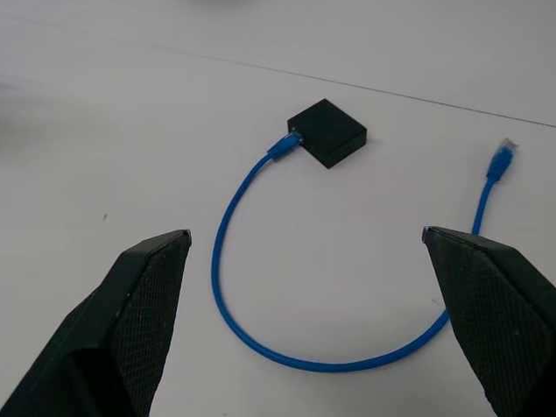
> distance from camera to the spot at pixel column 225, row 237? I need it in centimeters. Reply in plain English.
I'd say 25.6 cm.
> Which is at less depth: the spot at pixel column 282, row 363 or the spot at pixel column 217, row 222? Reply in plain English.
The spot at pixel column 282, row 363, I think.
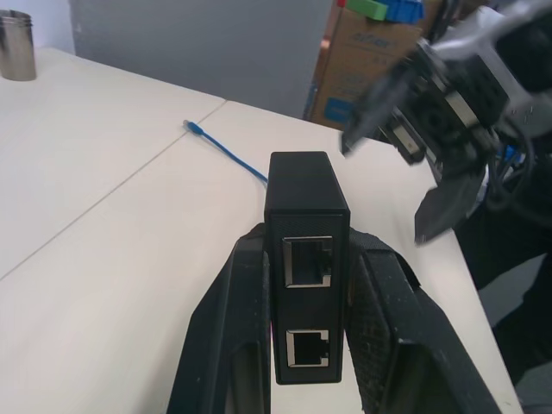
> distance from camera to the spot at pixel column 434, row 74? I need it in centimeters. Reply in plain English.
I'd say 17.7 cm.
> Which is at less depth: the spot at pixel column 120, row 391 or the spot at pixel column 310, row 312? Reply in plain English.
The spot at pixel column 310, row 312, I think.
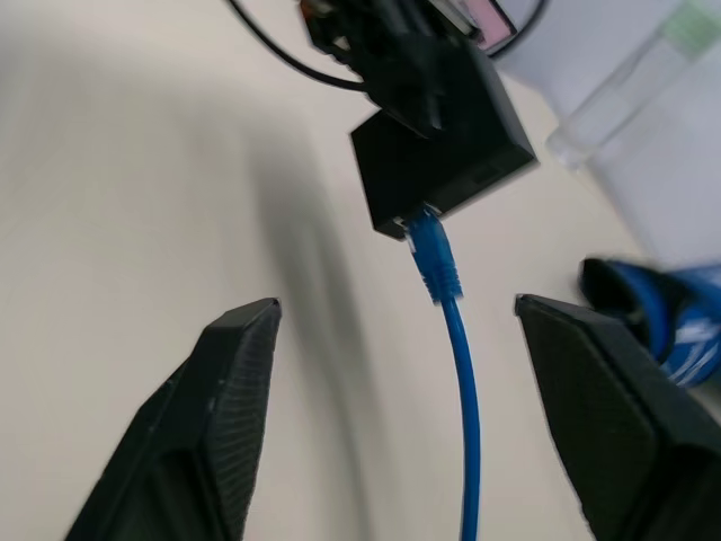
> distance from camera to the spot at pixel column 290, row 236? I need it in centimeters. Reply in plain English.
I'd say 29.5 cm.
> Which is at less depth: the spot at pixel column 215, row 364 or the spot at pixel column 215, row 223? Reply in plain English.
The spot at pixel column 215, row 364, I think.
